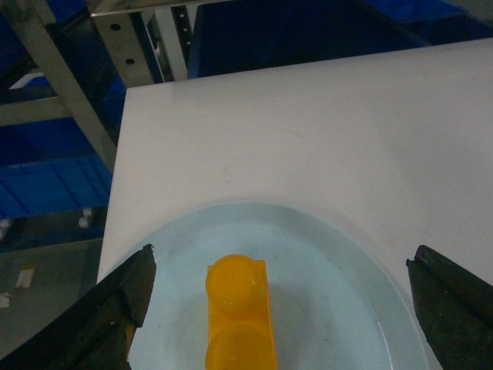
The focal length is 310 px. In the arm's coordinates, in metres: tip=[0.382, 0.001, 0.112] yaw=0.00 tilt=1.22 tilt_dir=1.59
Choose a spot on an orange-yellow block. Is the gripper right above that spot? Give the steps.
Orange-yellow block: pixel (239, 316)
Where the gripper would land: (284, 340)
Error right in the image ≈ -0.019 m
Error up in the image ≈ -0.001 m
Image right, in the arm's axes = (cos(yaw), sin(yaw)) = (cos(0.00), sin(0.00)) = (1.000, 0.000)
Image up, in the arm's axes = (-sin(yaw), cos(yaw)) = (0.000, 1.000)
Move = error right × image right + error up × image up = -0.019 × (1.000, 0.000) + (-0.001) × (0.000, 1.000) = (-0.019, -0.001) m
New position = tip + move = (0.382, 0.001) + (-0.019, -0.001) = (0.363, 0.000) m
Distance to move = √((-0.019)² + (-0.001)²) = 0.019 m
Lined up (within 0.02 m)? 0.019 < 0.02, so yes
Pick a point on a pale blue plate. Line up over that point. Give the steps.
Pale blue plate: pixel (339, 309)
Where the gripper would land: (284, 340)
Error right in the image ≈ 0.033 m
Error up in the image ≈ 0.015 m
Image right, in the arm's axes = (cos(yaw), sin(yaw)) = (cos(0.00), sin(0.00)) = (1.000, 0.000)
Image up, in the arm's axes = (-sin(yaw), cos(yaw)) = (0.000, 1.000)
Move = error right × image right + error up × image up = 0.033 × (1.000, 0.000) + 0.015 × (0.000, 1.000) = (0.033, 0.015) m
New position = tip + move = (0.382, 0.001) + (0.033, 0.015) = (0.415, 0.016) m
Distance to move = √(0.033² + 0.015²) = 0.036 m
Already lined up (within 0.02 m)? 0.036 ≥ 0.02, so no
